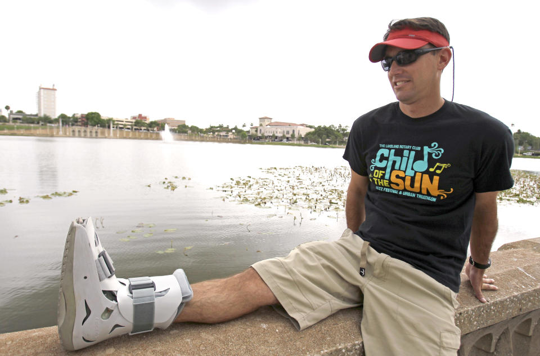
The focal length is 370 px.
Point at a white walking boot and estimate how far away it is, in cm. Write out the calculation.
Location: (109, 294)
Edges: (60, 278), (177, 314)
Span in pixels = √((177 − 60)² + (314 − 278)²) = 122 px
Physical span ≈ 27.9 cm
Distance = focal length × physical span ÷ span in pixels = 370 × 27.9 ÷ 122 = 84.6 cm
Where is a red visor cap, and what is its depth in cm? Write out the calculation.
Location: (407, 41)
Edges: (369, 50), (442, 35)
Span in pixels = √((442 − 369)² + (50 − 35)²) = 75 px
Physical span ≈ 21.3 cm
Distance = focal length × physical span ÷ span in pixels = 370 × 21.3 ÷ 75 = 105.1 cm
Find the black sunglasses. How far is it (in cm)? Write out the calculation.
Location: (405, 57)
Edges: (381, 64), (445, 47)
Span in pixels = √((445 − 381)² + (64 − 47)²) = 66 px
Physical span ≈ 19.1 cm
Distance = focal length × physical span ÷ span in pixels = 370 × 19.1 ÷ 66 = 107.1 cm
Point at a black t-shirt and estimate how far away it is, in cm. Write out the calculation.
Location: (427, 181)
Edges: (410, 263), (446, 101)
Span in pixels = √((446 − 410)² + (263 − 101)²) = 166 px
Physical span ≈ 47.3 cm
Distance = focal length × physical span ÷ span in pixels = 370 × 47.3 ÷ 166 = 105.4 cm
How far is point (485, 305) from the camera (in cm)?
109.3
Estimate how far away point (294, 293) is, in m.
1.008
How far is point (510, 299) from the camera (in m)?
1.146
